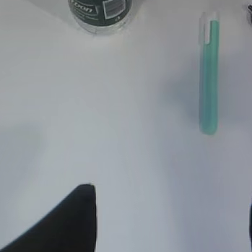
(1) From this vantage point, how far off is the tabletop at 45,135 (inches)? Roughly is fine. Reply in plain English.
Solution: The tabletop at 45,135 is at a depth of 14 inches.
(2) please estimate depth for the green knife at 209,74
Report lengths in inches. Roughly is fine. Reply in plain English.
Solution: Relative to the camera, the green knife at 209,74 sits at a depth of 14 inches.
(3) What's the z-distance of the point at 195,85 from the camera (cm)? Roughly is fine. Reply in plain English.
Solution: From the lens, the point at 195,85 is about 35 centimeters away.
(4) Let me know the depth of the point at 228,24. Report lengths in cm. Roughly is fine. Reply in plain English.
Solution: In camera coordinates, the point at 228,24 has a depth of 36 centimeters.
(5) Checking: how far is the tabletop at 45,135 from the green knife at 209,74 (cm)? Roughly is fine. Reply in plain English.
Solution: The Euclidean distance from the tabletop at 45,135 to the green knife at 209,74 measures 17 centimeters.
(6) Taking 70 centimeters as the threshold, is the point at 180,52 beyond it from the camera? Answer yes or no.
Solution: no
